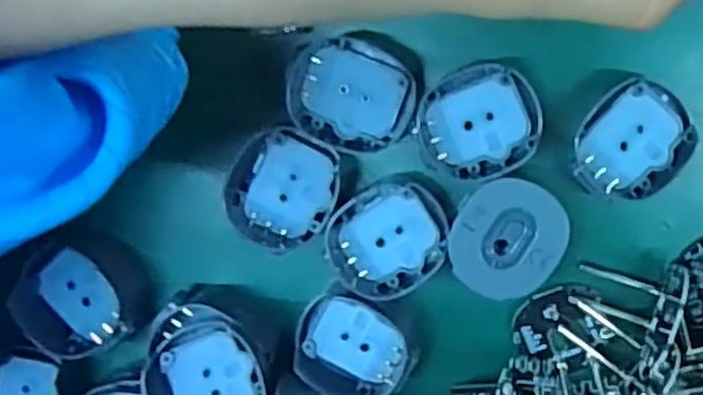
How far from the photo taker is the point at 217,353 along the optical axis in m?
0.180

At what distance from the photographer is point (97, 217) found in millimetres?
194

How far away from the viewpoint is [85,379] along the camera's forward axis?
200 mm

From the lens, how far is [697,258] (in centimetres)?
16.3

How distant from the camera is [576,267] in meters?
0.173

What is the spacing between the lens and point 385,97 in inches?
6.63

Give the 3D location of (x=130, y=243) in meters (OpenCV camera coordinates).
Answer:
(-0.052, 0.011, 0.196)

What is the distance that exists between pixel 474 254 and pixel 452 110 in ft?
0.109

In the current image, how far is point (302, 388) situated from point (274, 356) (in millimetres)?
13

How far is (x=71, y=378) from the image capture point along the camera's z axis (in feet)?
0.651

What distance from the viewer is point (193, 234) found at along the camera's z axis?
0.647ft

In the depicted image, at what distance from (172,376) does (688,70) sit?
141 mm

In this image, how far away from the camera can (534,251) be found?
0.162 meters

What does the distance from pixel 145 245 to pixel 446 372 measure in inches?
3.20

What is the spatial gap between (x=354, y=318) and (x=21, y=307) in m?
0.078

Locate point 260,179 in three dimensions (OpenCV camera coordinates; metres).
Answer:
(-0.020, -0.005, 0.180)

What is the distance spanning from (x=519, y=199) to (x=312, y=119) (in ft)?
0.166

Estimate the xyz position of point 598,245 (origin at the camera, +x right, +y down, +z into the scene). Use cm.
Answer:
(6.1, 1.2, 17.3)
